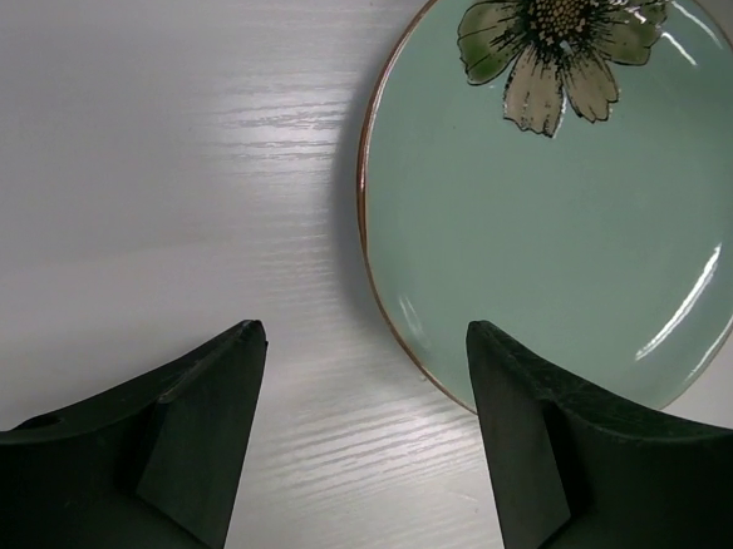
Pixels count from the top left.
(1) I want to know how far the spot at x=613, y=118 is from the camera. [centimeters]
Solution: Depth: 21.4 centimeters.
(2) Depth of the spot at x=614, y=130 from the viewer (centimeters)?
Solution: About 21.5 centimeters.
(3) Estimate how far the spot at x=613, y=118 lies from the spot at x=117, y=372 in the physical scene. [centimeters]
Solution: About 22.3 centimeters apart.
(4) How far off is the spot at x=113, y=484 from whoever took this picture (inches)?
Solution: Looks like 2.7 inches.
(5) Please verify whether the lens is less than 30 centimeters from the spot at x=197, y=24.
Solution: yes
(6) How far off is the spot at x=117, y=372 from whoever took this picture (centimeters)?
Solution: Around 16.4 centimeters.
